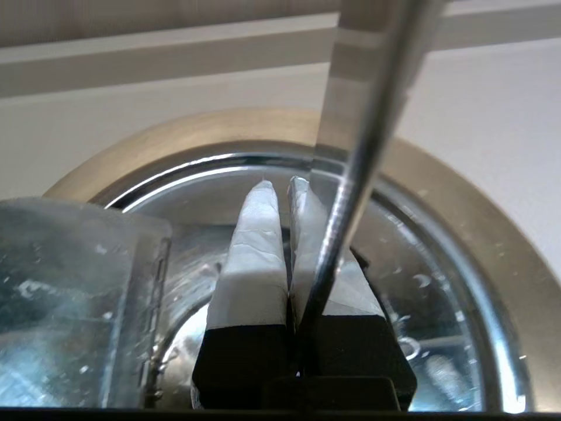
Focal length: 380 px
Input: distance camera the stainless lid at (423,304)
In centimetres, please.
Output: 19.0 cm
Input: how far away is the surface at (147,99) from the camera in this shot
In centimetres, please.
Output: 25.8 cm
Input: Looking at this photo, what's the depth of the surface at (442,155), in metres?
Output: 0.237 m
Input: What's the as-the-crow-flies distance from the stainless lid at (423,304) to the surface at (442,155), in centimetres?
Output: 9.6 cm
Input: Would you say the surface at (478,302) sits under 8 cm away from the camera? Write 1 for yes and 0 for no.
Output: 0
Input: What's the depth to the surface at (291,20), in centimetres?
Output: 26.2 cm
